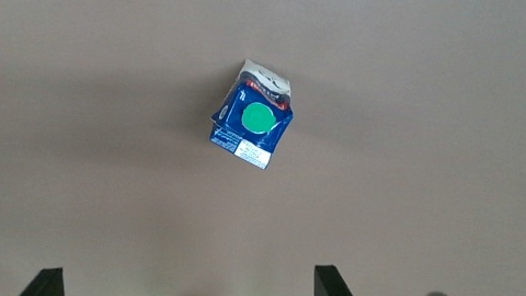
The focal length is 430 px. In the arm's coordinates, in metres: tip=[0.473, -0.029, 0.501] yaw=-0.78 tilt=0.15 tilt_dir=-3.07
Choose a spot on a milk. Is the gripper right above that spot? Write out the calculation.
Milk: pixel (251, 127)
Going straight down, the gripper lands at: (231, 109)
Gap right in the image ≈ 0.022 m
Gap up in the image ≈ -0.018 m
Image right, in the arm's axes = (cos(yaw), sin(yaw)) = (cos(-0.78), sin(-0.78)) = (0.711, -0.703)
Image up, in the arm's axes = (-sin(yaw), cos(yaw)) = (0.703, 0.711)
Move = gap right × image right + gap up × image up = 0.022 × (0.711, -0.703) + (-0.018) × (0.703, 0.711) = (0.003, -0.028) m
New position = tip + move = (0.473, -0.029) + (0.003, -0.028) = (0.476, -0.057) m
Distance to move = √(0.003² + (-0.028)²) = 0.028 m
Lined up (within 0.02 m)? 0.028 ≥ 0.02, so no
